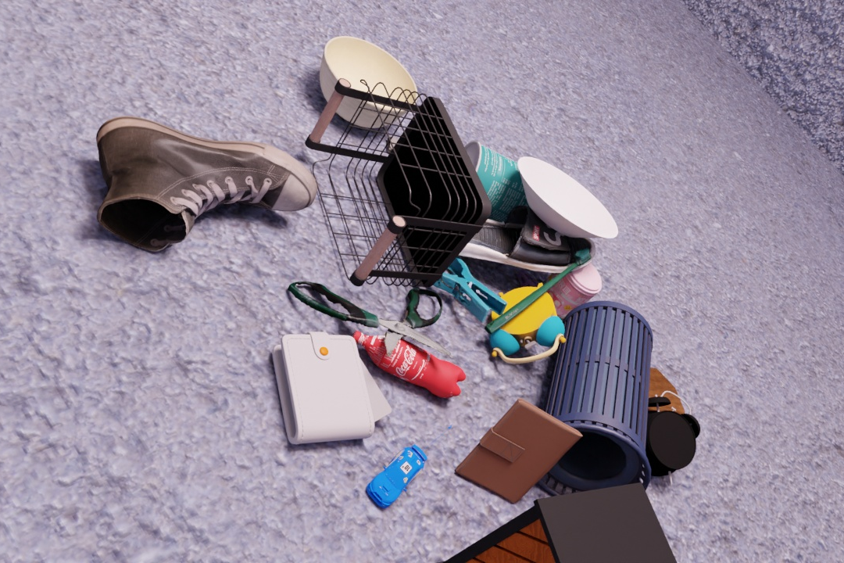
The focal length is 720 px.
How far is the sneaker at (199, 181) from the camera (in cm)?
77.7
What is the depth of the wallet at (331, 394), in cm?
75.4
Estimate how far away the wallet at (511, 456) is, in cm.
78.5
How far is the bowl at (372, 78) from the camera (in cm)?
106.3
